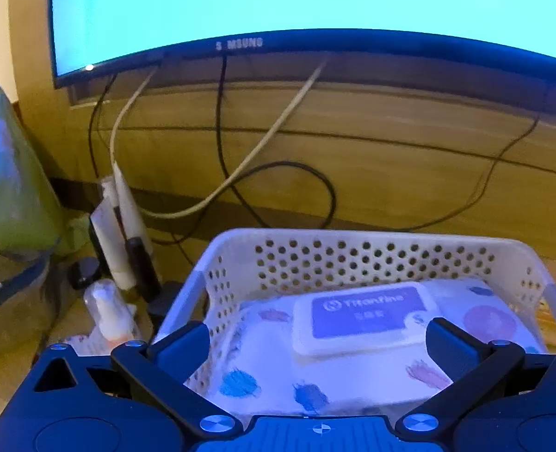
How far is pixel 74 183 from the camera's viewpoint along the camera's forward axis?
732 millimetres

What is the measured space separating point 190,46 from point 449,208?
1.253 feet

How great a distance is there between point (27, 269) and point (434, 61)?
1.978 feet

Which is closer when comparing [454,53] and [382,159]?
[454,53]

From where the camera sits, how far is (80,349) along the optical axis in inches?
15.69

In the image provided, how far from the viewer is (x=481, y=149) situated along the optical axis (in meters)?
0.337

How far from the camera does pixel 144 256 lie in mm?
468

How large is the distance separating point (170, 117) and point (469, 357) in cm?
52.5

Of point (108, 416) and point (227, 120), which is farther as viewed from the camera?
point (227, 120)

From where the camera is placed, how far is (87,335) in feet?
1.391

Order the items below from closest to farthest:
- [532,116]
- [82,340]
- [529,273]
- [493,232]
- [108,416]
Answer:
[108,416], [529,273], [532,116], [493,232], [82,340]

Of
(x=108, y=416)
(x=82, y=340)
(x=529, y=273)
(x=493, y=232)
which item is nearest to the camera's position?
(x=108, y=416)

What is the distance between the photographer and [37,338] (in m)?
0.421

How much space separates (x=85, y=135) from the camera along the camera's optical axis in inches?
24.70

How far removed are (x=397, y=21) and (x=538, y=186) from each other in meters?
0.250

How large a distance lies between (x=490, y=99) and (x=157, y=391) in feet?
1.307

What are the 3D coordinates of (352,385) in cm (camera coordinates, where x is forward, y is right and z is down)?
(20.0, 4.6, 10.2)

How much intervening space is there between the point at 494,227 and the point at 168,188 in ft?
1.689

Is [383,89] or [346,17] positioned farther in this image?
[383,89]

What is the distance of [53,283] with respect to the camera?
44.7 cm

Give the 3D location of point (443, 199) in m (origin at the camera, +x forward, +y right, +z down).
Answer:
(0.387, 0.202, -0.034)

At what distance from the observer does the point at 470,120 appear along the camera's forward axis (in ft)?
1.078

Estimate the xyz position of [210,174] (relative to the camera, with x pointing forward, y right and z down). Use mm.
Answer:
(525, -106, -80)
